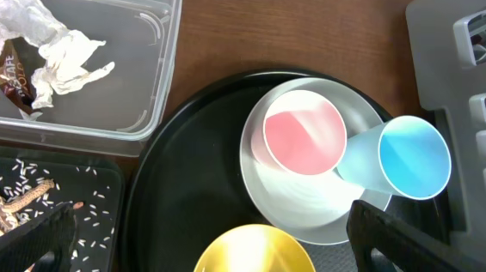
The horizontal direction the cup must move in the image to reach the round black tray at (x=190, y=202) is left.
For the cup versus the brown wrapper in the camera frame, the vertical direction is down.
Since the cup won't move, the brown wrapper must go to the right in the image to meet it.
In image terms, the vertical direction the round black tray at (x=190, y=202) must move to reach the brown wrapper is up.
